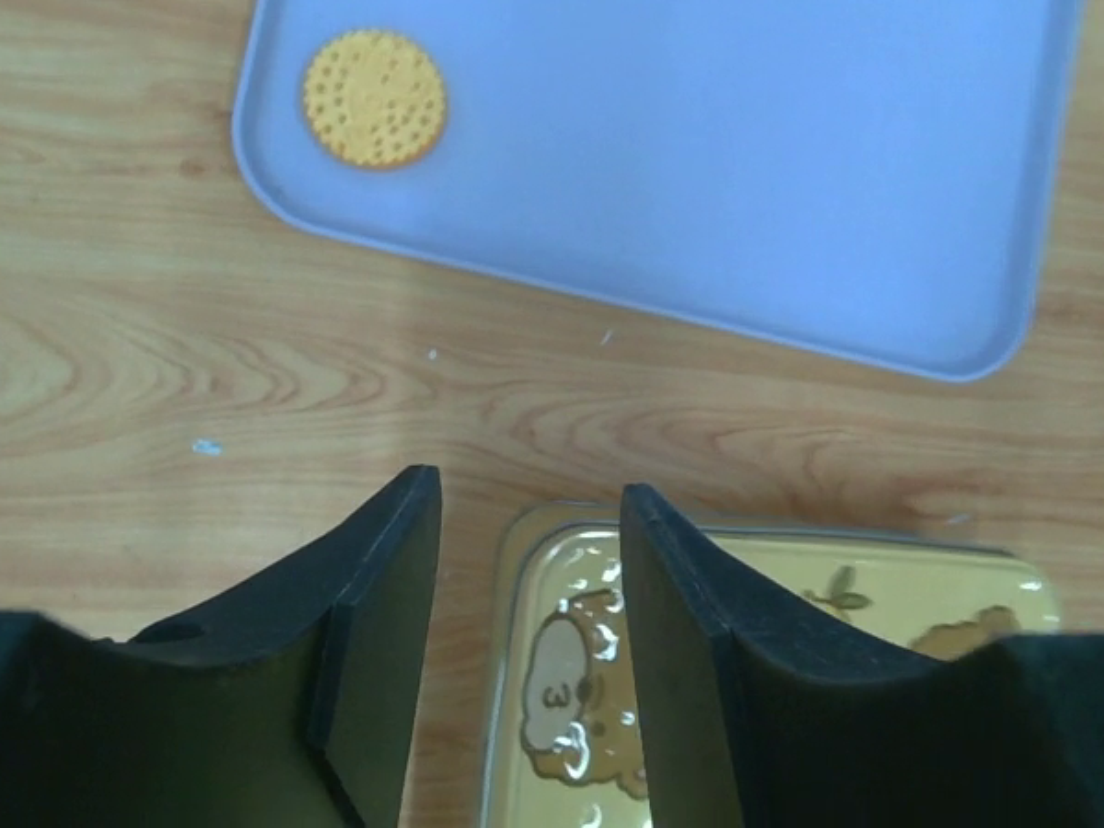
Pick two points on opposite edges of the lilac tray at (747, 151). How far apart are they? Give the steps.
Physical span ≈ 31.4 cm
Opposite edges: (250, 34), (1054, 169)
Apparent span = sqrt((1054 - 250)^2 + (169 - 34)^2) = 815 px
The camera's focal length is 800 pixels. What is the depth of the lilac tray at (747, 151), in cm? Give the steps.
Distance from the camera = focal length * physical span / apparent span = 800 * 31.4 / 815 = 30.8 cm
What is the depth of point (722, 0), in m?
0.303
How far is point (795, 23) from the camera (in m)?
0.308
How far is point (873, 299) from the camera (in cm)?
31.2
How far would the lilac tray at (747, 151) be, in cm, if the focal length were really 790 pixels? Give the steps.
Distance from the camera = focal length * physical span / apparent span = 790 * 31.4 / 815 = 30.4 cm
